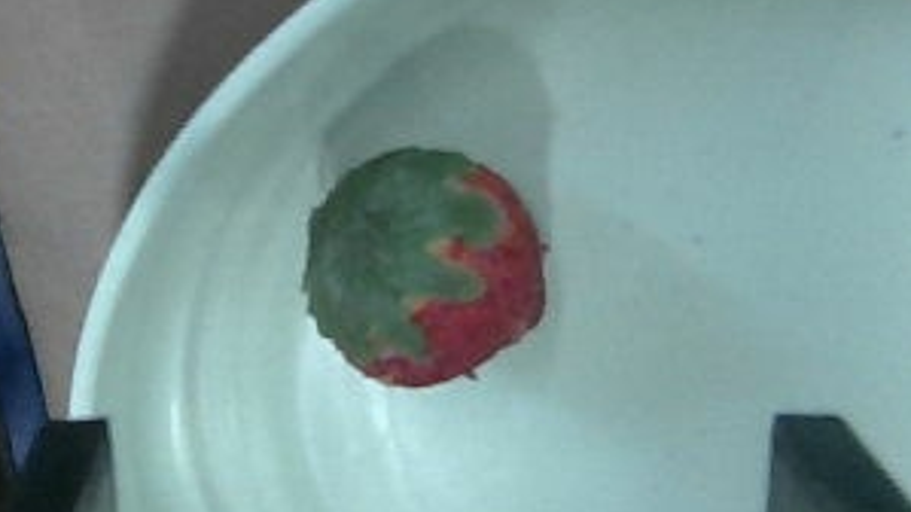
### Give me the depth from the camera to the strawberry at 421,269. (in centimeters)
17.6 cm

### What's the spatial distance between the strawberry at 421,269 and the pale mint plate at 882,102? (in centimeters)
6.7 cm

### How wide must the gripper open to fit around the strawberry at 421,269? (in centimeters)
3.0 cm

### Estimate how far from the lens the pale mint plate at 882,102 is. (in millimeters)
190 mm

